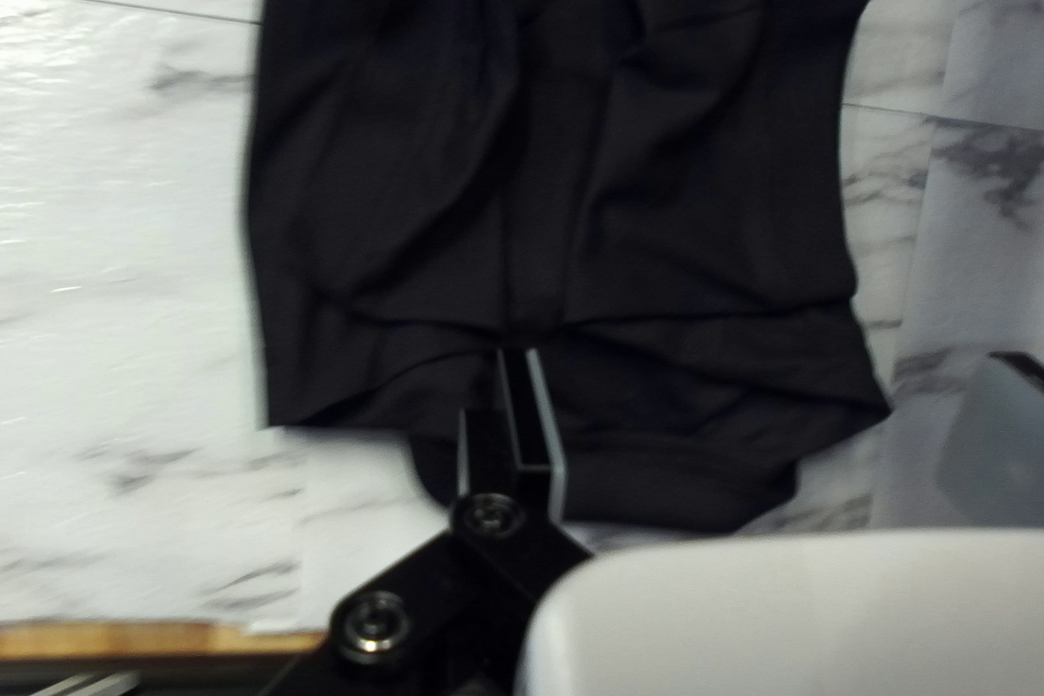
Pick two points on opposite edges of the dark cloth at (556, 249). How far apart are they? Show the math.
True size: about 27.4 cm
Opposite edges: (250, 249), (846, 249)
Size in the image = 846 - 250 = 596 px
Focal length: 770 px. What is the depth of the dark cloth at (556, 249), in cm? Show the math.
Depth = focal length * true size / size in the image = 770 * 27.4 / 596 = 35.4 cm
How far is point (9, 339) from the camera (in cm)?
32.7
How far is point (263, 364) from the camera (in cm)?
33.3
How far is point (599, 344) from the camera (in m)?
0.359
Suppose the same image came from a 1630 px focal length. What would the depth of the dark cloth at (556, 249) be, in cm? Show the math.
Depth = focal length * true size / size in the image = 1630 * 27.4 / 596 = 74.9 cm
